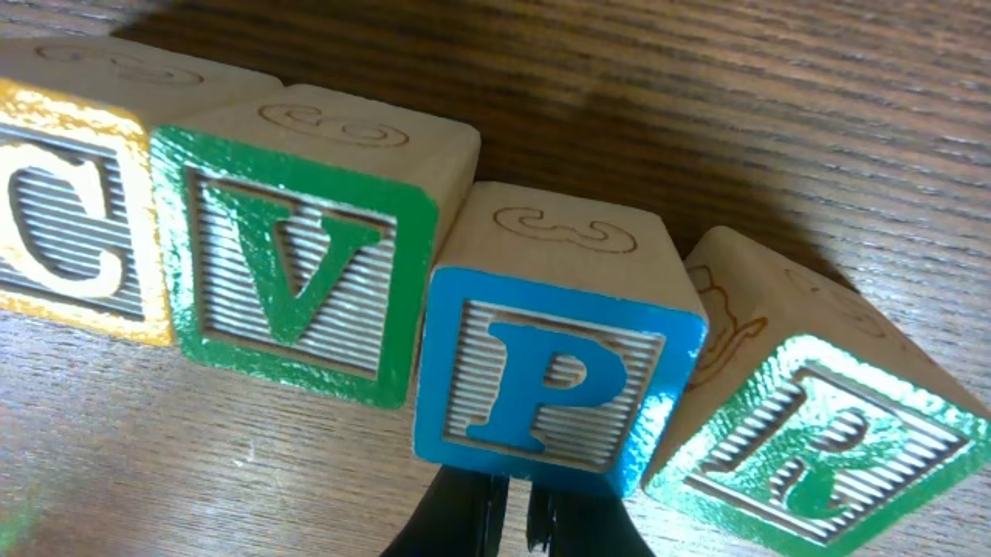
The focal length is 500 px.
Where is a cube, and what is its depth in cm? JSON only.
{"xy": [565, 327], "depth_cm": 5.5}
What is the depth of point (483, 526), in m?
0.066
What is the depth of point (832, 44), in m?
0.066
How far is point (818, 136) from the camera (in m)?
0.071
